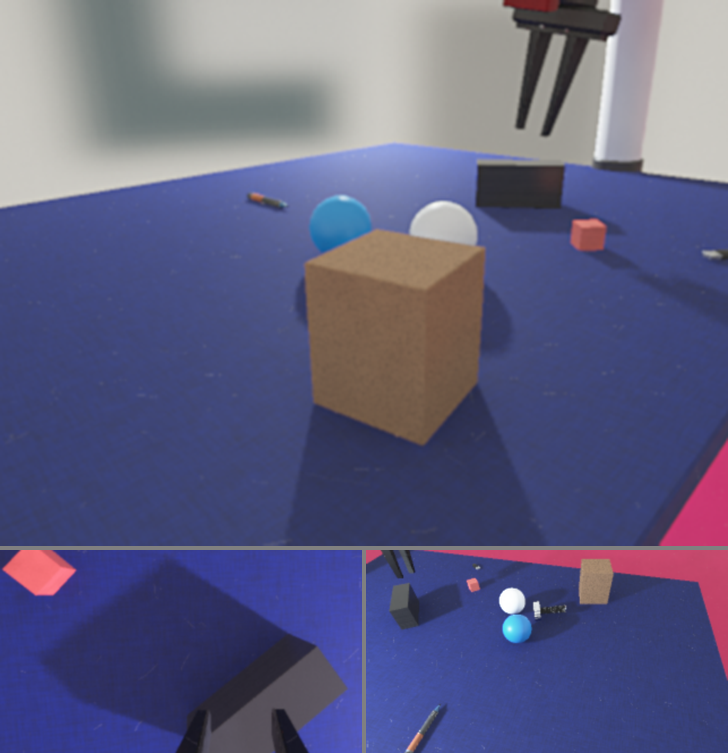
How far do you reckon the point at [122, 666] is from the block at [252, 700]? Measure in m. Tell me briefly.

Close to 0.117m.

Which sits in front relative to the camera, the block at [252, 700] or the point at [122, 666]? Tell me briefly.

the block at [252, 700]

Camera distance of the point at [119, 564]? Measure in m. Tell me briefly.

Roughly 0.239m.

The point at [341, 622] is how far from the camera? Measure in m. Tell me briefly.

The depth is 0.240m.

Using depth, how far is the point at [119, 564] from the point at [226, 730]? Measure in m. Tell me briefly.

~0.155m

